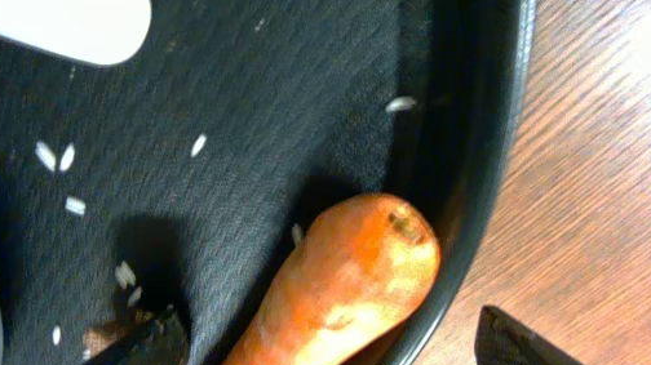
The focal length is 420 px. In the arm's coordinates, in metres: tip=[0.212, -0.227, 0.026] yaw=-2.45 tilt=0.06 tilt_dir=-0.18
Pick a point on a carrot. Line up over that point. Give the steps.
Carrot: at (355, 275)
Spot straight below the gripper: (328, 328)
Offset right in the image ≈ 0.006 m
Offset up in the image ≈ 0.015 m
Image right, in the arm's axes = (cos(yaw), sin(yaw)) = (cos(-2.45), sin(-2.45)) = (-0.770, -0.638)
Image up, in the arm's axes = (-sin(yaw), cos(yaw)) = (0.638, -0.770)
Move = offset right × image right + offset up × image up = 0.006 × (-0.770, -0.638) + 0.015 × (0.638, -0.770) = (0.005, -0.015) m
Goal = tip + move = (0.212, -0.227) + (0.005, -0.015) = (0.217, -0.242) m
Length of the move = √(0.005² + (-0.015)²) = 0.016 m
Lined up before the move (within 0.02 m)? 0.016 < 0.02, so yes
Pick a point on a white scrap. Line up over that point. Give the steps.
White scrap: at (43, 152)
Spot straight below the gripper: (328, 328)
Offset right in the image ≈ -0.080 m
Offset up in the image ≈ 0.030 m
Image right, in the arm's axes = (cos(yaw), sin(yaw)) = (cos(-2.45), sin(-2.45)) = (-0.770, -0.638)
Image up, in the arm's axes = (-sin(yaw), cos(yaw)) = (0.638, -0.770)
Move = offset right × image right + offset up × image up = -0.080 × (-0.770, -0.638) + 0.030 × (0.638, -0.770) = (0.081, 0.028) m
Goal = tip + move = (0.212, -0.227) + (0.081, 0.028) = (0.293, -0.199) m
Length of the move = √(0.081² + 0.028²) = 0.086 m
Lined up before the move (within 0.02 m)? 0.086 ≥ 0.02, so no
